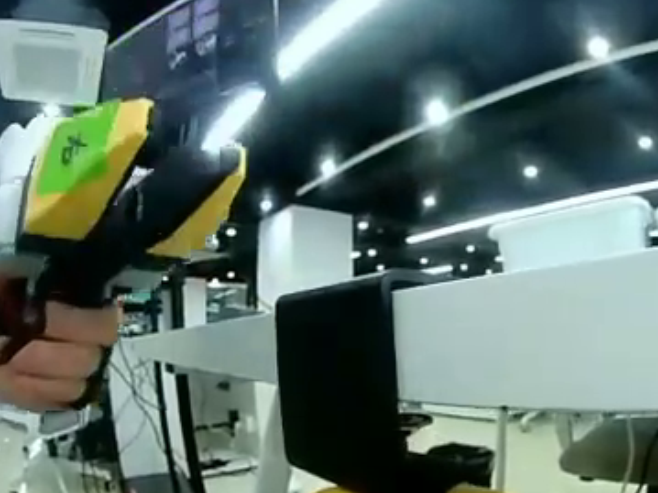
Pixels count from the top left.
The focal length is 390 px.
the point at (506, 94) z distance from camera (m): 3.02
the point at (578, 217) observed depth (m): 0.80
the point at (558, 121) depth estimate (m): 3.47
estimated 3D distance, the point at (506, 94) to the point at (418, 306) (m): 3.59
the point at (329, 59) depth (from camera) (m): 3.14
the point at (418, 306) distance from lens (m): 0.08
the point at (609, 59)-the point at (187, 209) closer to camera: point at (187, 209)
